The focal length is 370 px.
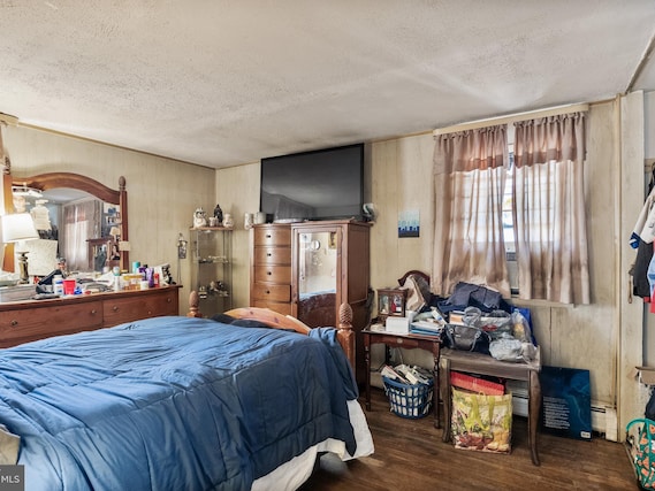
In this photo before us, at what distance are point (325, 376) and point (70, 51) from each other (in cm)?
215

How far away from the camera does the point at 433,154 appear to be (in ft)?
10.8

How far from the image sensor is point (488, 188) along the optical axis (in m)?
3.01

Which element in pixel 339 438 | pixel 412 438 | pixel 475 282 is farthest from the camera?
pixel 475 282

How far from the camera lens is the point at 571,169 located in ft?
8.89

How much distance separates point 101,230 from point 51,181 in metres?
0.61

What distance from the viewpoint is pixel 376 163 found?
3.64 meters

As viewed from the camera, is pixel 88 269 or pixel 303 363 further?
pixel 88 269

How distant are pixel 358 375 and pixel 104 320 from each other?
88.4 inches

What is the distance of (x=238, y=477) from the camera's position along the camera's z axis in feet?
4.56

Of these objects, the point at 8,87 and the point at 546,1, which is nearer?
the point at 546,1

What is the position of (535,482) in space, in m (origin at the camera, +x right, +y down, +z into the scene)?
(1.16, 1.32, 2.11)

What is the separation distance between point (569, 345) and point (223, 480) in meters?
2.67

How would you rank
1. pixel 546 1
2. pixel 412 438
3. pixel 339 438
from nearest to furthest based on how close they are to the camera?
pixel 546 1, pixel 339 438, pixel 412 438

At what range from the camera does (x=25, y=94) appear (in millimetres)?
2358

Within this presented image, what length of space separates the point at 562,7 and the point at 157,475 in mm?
2356

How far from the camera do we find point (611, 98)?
2615 mm

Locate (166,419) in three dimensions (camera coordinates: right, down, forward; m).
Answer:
(-0.57, 0.61, 1.27)

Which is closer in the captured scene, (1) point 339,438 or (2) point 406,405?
(1) point 339,438

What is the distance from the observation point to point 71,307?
281 centimetres

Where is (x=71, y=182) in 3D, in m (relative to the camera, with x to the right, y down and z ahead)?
(-2.32, -0.57, 3.26)

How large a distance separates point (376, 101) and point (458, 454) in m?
2.40

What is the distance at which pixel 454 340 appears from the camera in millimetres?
2725
